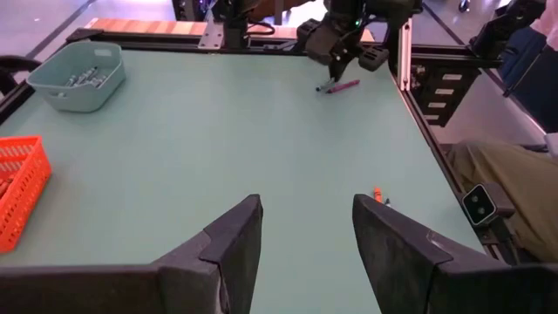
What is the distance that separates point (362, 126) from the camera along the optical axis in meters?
0.529

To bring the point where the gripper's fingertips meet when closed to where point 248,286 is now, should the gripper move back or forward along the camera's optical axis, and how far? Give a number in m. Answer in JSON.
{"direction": "back", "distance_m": 0.025}

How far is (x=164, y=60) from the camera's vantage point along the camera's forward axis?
633 millimetres

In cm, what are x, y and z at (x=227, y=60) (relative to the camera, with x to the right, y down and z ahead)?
(-12.7, -23.2, 65.7)

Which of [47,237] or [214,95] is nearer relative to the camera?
[47,237]

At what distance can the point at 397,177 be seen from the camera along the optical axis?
45.8 cm

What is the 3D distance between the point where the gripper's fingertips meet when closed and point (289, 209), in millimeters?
305

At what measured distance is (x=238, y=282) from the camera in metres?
0.073

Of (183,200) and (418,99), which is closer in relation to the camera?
(183,200)

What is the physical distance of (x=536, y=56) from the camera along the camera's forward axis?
77.53 inches

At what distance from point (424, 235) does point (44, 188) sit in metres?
0.497

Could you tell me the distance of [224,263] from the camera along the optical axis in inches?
2.43

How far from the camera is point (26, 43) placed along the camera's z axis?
2107mm

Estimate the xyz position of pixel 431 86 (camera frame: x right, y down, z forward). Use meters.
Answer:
(0.393, -0.192, 0.737)

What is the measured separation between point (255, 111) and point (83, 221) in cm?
32.3

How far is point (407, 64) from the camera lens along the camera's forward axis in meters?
0.608

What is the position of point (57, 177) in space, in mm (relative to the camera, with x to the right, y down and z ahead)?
(-331, 26, 414)

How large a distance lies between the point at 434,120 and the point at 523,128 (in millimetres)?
1723

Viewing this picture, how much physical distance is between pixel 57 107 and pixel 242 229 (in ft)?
1.860

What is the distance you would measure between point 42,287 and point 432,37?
3275 millimetres

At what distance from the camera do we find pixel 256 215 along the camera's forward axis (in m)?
0.091

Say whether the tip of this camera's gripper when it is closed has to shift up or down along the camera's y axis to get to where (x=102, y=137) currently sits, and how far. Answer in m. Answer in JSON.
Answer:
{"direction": "up", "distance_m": 0.057}

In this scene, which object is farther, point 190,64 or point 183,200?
point 190,64

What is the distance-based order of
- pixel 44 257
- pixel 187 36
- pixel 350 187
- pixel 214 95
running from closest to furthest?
pixel 44 257 → pixel 350 187 → pixel 214 95 → pixel 187 36

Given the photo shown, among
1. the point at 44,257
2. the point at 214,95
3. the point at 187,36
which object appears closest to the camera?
the point at 44,257

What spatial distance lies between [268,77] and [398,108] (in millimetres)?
278

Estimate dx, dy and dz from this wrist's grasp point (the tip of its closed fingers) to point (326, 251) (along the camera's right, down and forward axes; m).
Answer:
(0.049, 0.101, 0.260)
